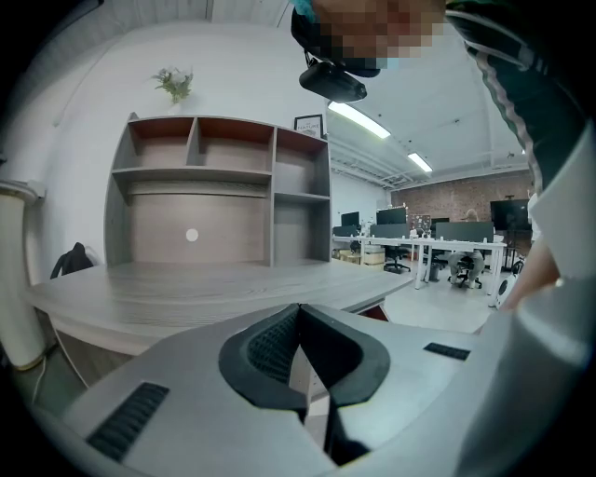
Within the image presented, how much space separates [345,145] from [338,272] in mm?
3239

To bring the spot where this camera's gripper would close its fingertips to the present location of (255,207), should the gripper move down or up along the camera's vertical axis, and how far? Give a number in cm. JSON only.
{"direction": "up", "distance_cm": 18.1}

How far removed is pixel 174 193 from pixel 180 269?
31.3 centimetres

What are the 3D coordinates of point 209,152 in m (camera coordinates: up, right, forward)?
(0.367, -0.388, 0.503)

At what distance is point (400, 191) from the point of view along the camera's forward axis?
4.577 m

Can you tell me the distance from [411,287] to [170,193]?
3045 mm

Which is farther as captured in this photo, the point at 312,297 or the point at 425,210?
the point at 425,210

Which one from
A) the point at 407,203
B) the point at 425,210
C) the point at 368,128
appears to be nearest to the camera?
the point at 368,128

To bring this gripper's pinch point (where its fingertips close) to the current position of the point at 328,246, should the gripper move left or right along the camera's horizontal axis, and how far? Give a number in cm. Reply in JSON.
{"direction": "right", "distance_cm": 12.7}

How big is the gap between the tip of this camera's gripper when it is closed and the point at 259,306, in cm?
14.8

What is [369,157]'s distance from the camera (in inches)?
124.13

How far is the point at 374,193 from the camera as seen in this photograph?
4594 mm

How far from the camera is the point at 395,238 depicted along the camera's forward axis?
222.0cm

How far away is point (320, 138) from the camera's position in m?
0.574

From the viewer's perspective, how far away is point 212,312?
18.5 centimetres

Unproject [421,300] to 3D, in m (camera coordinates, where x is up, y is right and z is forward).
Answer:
(-0.878, 1.682, 1.452)

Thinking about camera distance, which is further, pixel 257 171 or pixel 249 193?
pixel 249 193

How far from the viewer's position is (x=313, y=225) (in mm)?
707

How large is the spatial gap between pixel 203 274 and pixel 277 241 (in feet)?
1.122

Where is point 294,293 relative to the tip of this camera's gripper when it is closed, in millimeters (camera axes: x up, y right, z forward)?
(-63, -14, 161)

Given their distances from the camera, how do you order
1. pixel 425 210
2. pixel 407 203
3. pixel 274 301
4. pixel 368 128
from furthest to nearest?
1. pixel 407 203
2. pixel 425 210
3. pixel 368 128
4. pixel 274 301

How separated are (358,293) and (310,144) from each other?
66.8 centimetres

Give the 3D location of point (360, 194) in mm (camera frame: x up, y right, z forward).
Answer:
(1403, 2107, 4373)

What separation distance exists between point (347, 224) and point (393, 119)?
2.518m

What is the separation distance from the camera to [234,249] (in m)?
0.567

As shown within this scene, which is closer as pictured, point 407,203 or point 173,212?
point 173,212

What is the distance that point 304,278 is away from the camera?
377 millimetres
